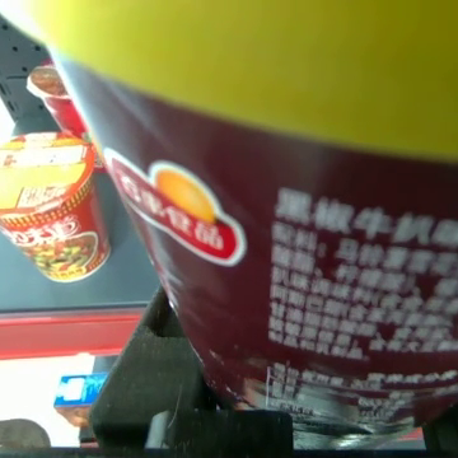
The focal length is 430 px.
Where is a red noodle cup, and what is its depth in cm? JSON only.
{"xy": [36, 199], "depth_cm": 28.9}
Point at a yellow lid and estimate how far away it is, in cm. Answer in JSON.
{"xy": [33, 172], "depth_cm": 30.2}
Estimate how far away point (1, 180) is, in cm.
29.6
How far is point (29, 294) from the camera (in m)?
0.35
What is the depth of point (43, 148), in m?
0.32
